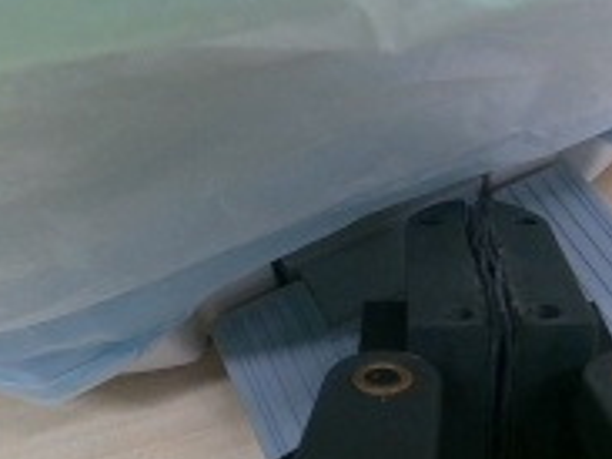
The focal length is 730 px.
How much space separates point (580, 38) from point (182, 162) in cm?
4.3

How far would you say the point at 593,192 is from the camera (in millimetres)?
116

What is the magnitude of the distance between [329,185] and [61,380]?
46mm

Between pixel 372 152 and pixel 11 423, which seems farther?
pixel 11 423

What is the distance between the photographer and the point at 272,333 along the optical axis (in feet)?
0.378

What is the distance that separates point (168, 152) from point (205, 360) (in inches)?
2.44

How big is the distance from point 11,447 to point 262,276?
4.7 cm

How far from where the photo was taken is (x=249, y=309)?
119 millimetres

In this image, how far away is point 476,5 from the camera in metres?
0.041

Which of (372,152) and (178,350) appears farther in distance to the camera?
(178,350)

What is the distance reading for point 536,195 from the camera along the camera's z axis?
118 mm

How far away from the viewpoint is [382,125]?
80 mm

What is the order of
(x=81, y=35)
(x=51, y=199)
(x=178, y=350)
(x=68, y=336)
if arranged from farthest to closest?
(x=178, y=350)
(x=68, y=336)
(x=51, y=199)
(x=81, y=35)

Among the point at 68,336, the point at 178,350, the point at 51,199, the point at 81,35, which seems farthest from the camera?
the point at 178,350

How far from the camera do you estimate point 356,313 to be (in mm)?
102

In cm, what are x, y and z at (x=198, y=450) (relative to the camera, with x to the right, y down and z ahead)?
(-1.6, 3.4, 11.5)

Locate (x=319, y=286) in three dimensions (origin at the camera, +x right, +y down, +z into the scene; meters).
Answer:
(0.002, 0.008, 0.107)

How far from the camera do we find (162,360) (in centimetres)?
11.6

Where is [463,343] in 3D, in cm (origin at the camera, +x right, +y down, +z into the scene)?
(1.7, 1.2, 7.5)

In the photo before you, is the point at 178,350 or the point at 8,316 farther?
the point at 178,350

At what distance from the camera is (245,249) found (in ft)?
0.321

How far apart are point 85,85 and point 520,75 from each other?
0.155 ft
